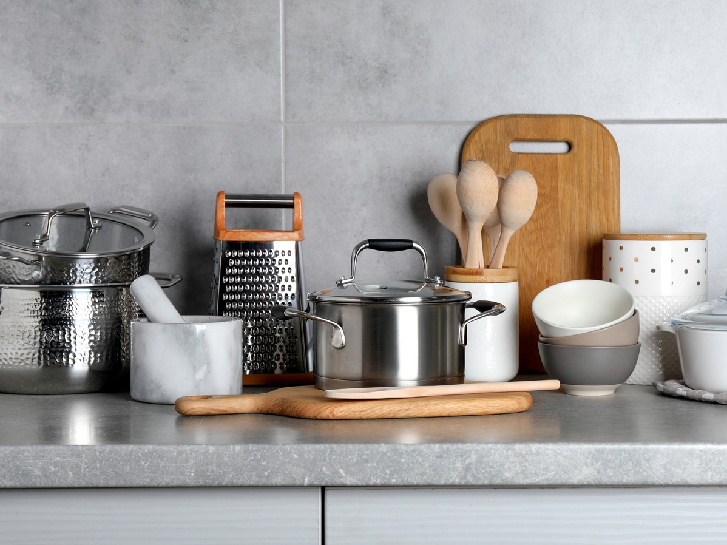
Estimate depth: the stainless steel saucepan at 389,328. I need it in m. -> 1.41 meters
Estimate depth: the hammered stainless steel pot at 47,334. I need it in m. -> 1.46 meters
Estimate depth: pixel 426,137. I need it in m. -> 1.73 meters
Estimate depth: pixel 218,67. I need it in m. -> 1.73 meters
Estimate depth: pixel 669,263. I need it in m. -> 1.58 meters
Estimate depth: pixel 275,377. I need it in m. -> 1.56 meters
